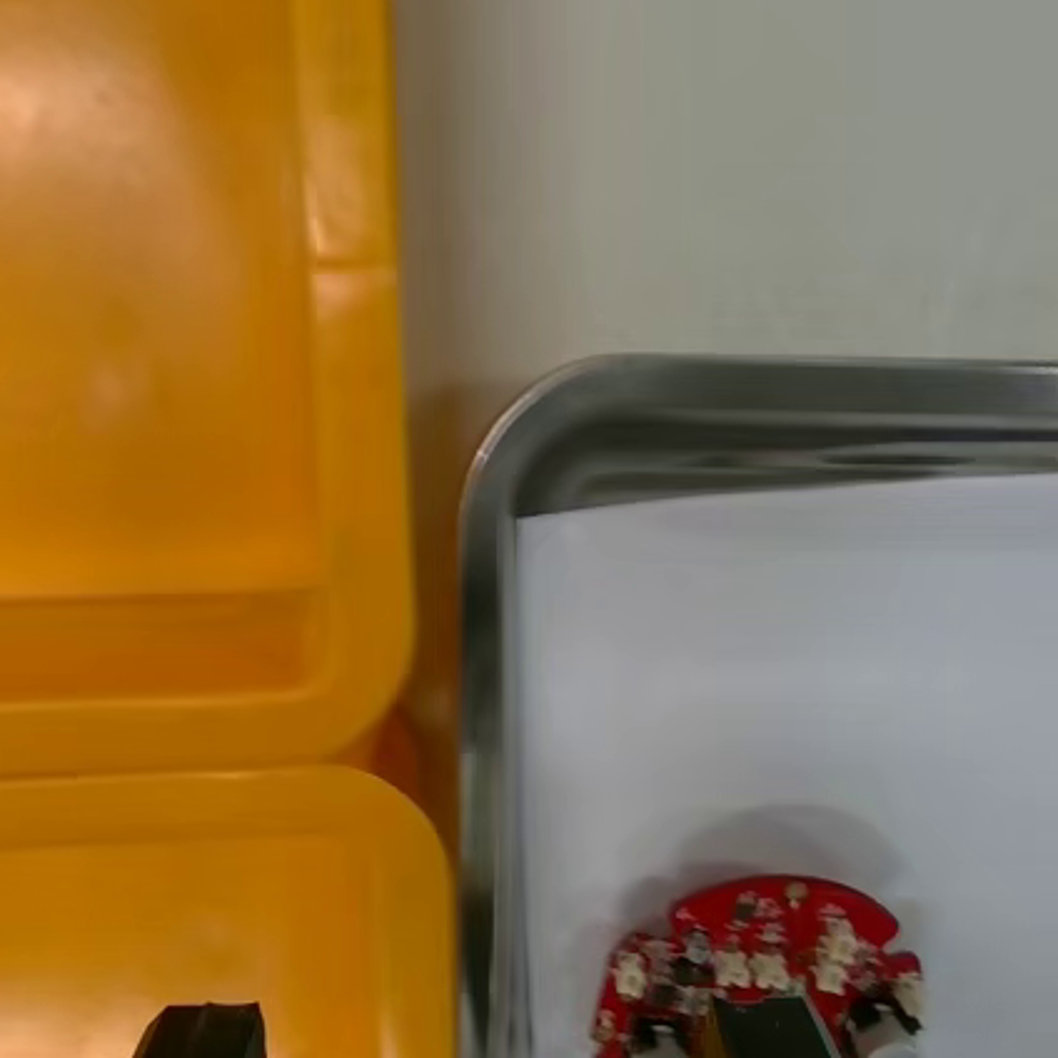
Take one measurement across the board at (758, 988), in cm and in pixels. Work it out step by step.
Actual span: about 9.1 cm
Edge pixels: (598, 1010), (919, 967)
Span in the image = sqrt((919 - 598)^2 + (1010 - 967)^2) = 324 px
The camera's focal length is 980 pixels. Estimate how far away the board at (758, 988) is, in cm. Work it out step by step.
Depth = focal length * actual span / span in the image = 980 * 9.1 / 324 = 27.5 cm
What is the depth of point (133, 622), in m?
0.23
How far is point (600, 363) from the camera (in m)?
0.22
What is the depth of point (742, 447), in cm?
24.0
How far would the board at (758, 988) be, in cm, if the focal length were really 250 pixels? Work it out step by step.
Depth = focal length * actual span / span in the image = 250 * 9.1 / 324 = 7.0 cm
